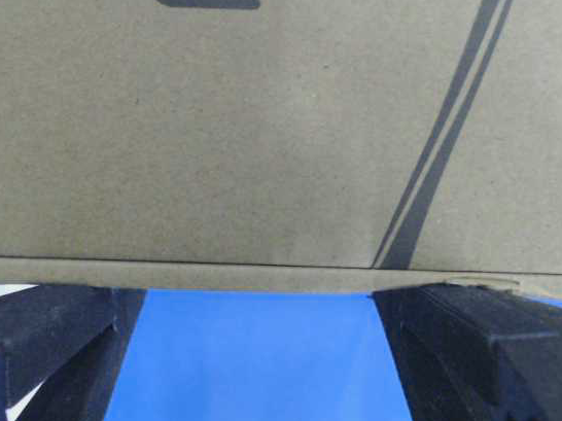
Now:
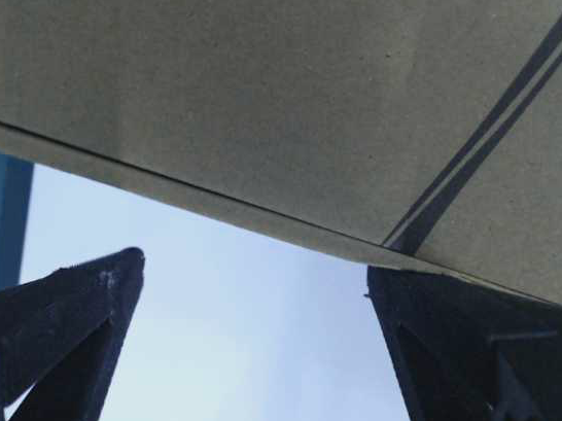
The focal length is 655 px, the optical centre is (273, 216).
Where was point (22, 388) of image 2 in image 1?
on the gripper
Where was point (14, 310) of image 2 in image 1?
on the gripper
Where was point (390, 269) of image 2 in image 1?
on the gripper
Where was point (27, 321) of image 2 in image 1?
on the gripper
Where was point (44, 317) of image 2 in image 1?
on the gripper
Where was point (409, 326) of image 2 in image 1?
on the gripper
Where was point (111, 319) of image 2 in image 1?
on the gripper
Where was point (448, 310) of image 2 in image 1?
on the gripper
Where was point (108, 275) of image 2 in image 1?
on the gripper
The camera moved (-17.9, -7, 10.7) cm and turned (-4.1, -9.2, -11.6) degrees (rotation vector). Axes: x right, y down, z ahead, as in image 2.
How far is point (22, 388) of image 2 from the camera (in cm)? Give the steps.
Match in image 1: it moves with the camera, so can't triangulate
Depth by eye ≈ 9.9 cm
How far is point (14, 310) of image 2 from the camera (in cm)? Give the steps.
Match in image 1: it moves with the camera, so can't triangulate
Depth by eye ≈ 10.9 cm
